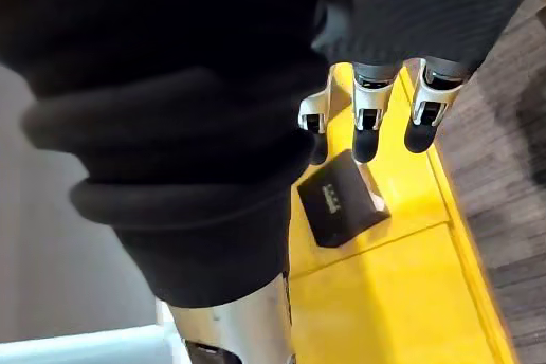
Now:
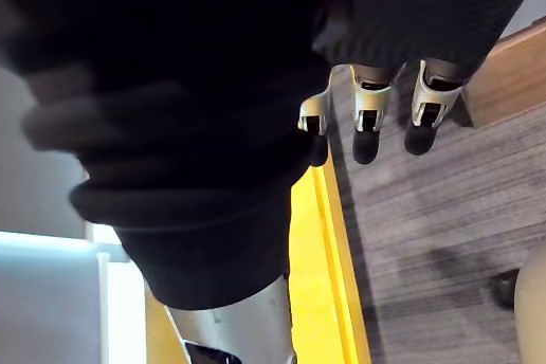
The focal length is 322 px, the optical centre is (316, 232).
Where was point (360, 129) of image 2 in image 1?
on the gripper
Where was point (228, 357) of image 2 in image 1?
on the gripper
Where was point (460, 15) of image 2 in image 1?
on the gripper
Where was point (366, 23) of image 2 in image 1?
on the gripper
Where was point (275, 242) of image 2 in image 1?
on the gripper
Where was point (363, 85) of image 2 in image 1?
on the gripper
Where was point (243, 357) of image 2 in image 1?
on the gripper
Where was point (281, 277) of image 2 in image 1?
on the gripper
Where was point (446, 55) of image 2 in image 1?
on the gripper
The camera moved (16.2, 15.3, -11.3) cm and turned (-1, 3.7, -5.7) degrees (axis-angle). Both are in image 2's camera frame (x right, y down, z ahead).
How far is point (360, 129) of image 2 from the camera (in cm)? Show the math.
Same point in image 1: it moves with the camera, so can't triangulate
Depth ≈ 18.4 cm
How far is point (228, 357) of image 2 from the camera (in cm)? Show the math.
Same point in image 1: it moves with the camera, so can't triangulate
Depth ≈ 7.3 cm
